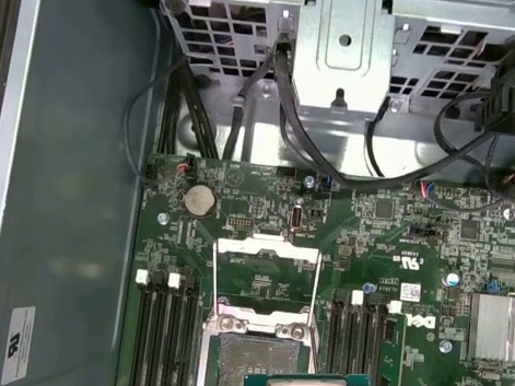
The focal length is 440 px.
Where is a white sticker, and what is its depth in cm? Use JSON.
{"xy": [18, 347], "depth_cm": 17.3}
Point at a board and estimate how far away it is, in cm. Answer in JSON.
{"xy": [424, 233], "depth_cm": 28.4}
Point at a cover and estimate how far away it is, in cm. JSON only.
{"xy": [266, 246], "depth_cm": 28.8}
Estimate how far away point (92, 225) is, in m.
0.226
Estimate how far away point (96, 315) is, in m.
0.246
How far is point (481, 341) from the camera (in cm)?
27.1
